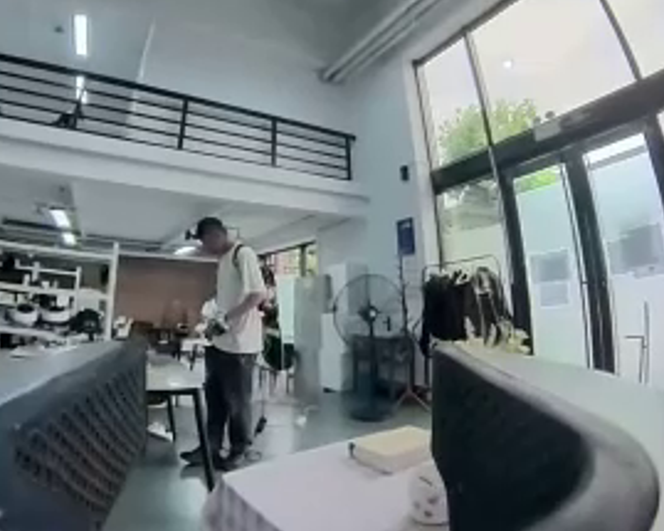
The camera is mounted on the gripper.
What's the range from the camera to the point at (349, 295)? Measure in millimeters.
4591 mm
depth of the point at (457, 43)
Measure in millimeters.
4030 mm
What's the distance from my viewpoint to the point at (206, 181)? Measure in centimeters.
380.3 cm
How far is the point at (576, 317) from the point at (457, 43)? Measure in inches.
132.9 in
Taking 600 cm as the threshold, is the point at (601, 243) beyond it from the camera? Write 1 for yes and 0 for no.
0
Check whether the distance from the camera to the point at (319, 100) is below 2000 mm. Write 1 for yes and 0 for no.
0
